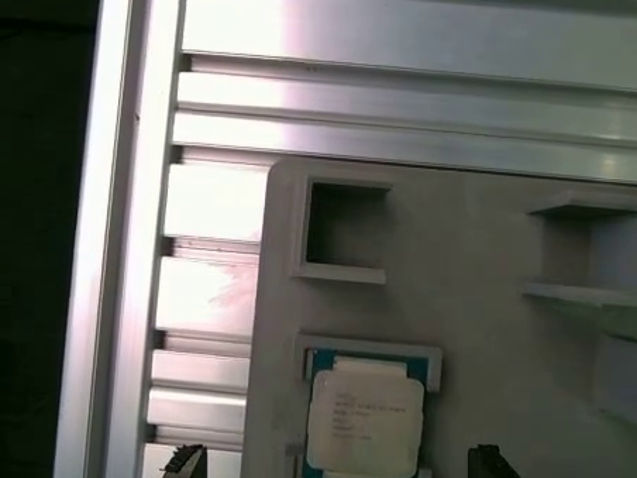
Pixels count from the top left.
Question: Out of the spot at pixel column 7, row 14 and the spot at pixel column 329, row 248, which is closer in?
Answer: the spot at pixel column 329, row 248

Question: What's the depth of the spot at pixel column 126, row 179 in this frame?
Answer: 24.0 centimeters

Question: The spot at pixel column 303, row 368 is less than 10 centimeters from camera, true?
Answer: nope

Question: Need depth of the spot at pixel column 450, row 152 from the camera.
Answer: 23.9 centimeters

